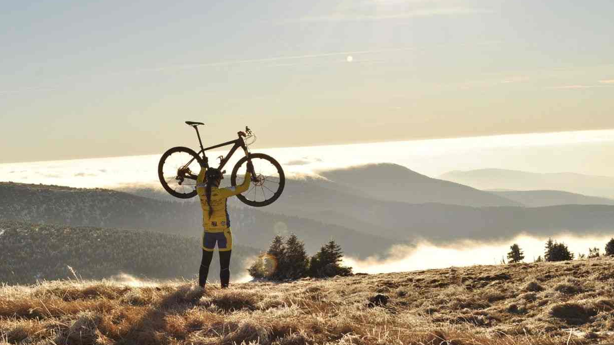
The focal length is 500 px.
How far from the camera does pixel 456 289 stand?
13600mm

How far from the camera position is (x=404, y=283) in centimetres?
1541

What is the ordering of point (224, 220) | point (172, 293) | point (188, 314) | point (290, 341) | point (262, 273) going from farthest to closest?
point (262, 273) → point (224, 220) → point (172, 293) → point (188, 314) → point (290, 341)

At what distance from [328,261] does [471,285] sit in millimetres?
11917

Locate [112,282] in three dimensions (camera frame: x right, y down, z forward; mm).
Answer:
(-4518, 2547, 11492)

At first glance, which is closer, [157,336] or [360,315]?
[157,336]

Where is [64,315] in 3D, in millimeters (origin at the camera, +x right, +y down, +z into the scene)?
(-3860, 2284, 7880)

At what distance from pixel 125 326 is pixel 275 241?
65.0 ft

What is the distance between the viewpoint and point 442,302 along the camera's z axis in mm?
12588

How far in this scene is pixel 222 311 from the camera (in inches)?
364

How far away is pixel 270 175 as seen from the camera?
52.2 ft

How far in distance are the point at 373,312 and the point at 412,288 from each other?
498 centimetres

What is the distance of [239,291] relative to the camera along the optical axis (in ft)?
35.7

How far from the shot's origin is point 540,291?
12.8m

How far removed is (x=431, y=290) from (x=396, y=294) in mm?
989

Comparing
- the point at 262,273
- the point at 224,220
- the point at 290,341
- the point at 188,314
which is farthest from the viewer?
the point at 262,273

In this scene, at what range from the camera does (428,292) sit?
13720mm

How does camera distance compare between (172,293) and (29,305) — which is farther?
(172,293)

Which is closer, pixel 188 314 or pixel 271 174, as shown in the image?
pixel 188 314

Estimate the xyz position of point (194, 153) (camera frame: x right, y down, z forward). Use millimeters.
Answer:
(-3427, -584, 15133)

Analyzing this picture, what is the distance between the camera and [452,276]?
635 inches

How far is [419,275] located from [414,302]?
480 cm

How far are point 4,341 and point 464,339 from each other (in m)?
6.19
